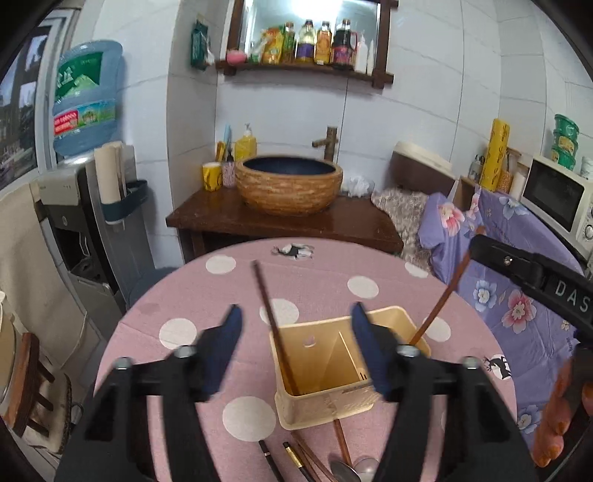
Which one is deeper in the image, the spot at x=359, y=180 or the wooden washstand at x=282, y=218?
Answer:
the spot at x=359, y=180
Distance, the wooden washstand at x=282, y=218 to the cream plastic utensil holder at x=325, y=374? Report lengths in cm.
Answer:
53.5 centimeters
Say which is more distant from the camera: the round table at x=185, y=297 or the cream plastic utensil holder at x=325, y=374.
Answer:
the round table
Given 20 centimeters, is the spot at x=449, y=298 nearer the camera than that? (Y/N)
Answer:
N
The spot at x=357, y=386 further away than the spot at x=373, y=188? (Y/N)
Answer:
N
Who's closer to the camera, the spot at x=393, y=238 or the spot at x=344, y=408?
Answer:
the spot at x=344, y=408
